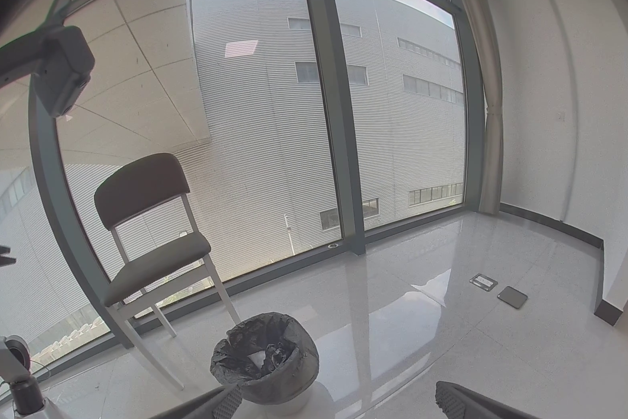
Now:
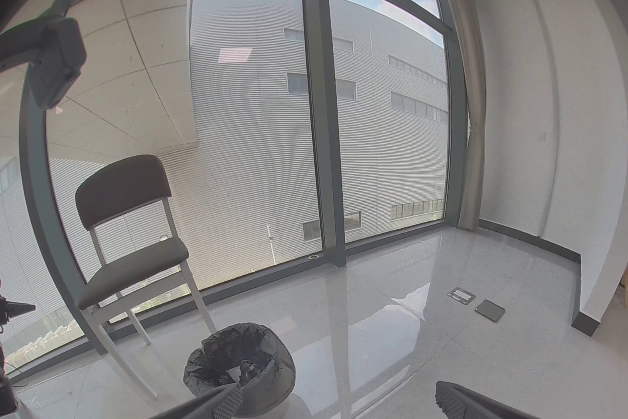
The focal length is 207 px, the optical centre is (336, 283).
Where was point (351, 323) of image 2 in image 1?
[372, 310]
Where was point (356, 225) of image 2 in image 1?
[374, 212]
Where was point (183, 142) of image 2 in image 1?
[197, 139]
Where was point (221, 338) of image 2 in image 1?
[246, 329]
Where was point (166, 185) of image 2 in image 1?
[184, 182]
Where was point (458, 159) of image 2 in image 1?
[476, 141]
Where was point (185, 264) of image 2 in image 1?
[208, 257]
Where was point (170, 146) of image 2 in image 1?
[183, 143]
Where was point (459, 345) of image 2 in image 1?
[481, 332]
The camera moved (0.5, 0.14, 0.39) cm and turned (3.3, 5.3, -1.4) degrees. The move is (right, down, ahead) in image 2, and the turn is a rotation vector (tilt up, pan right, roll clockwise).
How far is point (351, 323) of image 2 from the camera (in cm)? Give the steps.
Match in image 1: (372, 310)
Lens distortion: small
Without the rotation = (372, 310) rotated by (-3.3, -5.3, 1.4) degrees = (352, 322)
Disparity in x = 352 - 351 = 1 px, too small to triangulate
Depth: about 88.4 cm
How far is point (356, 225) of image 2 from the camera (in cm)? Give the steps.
Match in image 1: (374, 212)
Lens distortion: small
Without the rotation = (374, 212) rotated by (-3.3, -5.3, 1.4) degrees = (356, 227)
Disparity in y = 227 - 225 = 2 px, too small to triangulate
Depth: about 149.7 cm
